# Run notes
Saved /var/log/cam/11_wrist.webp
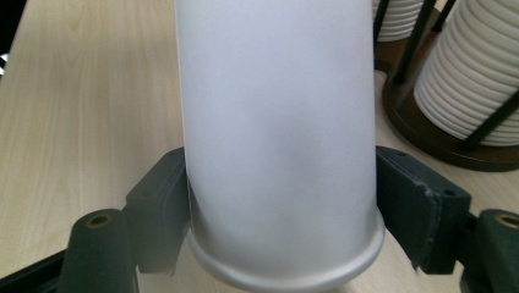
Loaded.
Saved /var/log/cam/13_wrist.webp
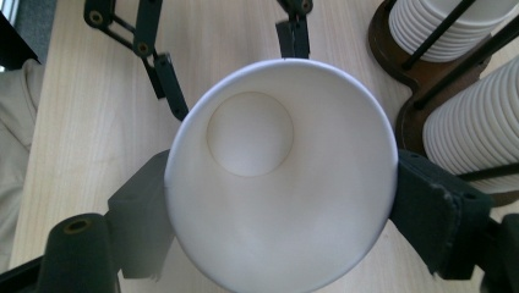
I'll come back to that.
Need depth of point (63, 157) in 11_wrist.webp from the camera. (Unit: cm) 19.9 cm.
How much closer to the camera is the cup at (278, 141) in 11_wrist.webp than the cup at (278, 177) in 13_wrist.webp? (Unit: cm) 8.9 cm.
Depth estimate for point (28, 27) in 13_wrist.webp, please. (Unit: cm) 94.5 cm.
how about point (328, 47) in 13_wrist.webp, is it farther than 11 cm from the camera Yes.
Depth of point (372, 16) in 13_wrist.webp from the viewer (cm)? 26.0 cm.
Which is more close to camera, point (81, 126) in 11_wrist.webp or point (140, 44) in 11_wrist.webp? Point (81, 126) in 11_wrist.webp.
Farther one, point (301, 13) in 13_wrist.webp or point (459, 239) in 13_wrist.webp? Point (301, 13) in 13_wrist.webp.
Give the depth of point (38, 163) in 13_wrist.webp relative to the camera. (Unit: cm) 21.6 cm.
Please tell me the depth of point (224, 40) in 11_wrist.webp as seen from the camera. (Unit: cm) 6.0 cm.
